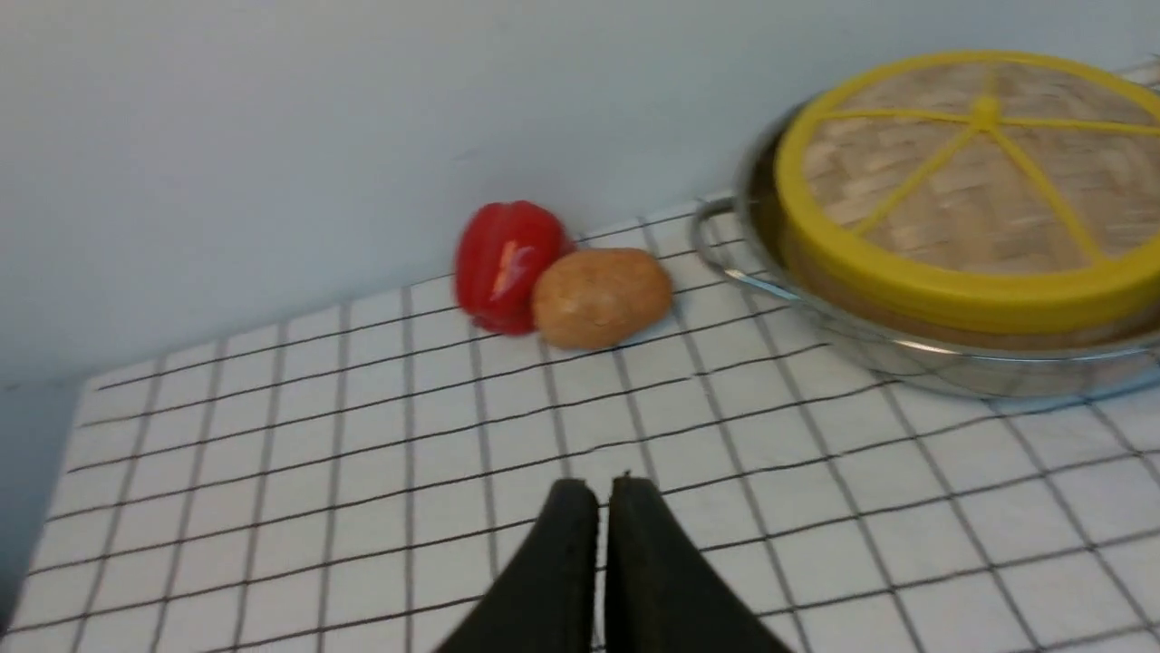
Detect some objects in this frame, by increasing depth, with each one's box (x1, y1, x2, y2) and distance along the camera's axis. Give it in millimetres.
yellow round lid: [774, 51, 1160, 334], 409 mm
brown potato: [532, 249, 672, 349], 486 mm
red bell pepper: [455, 200, 575, 336], 513 mm

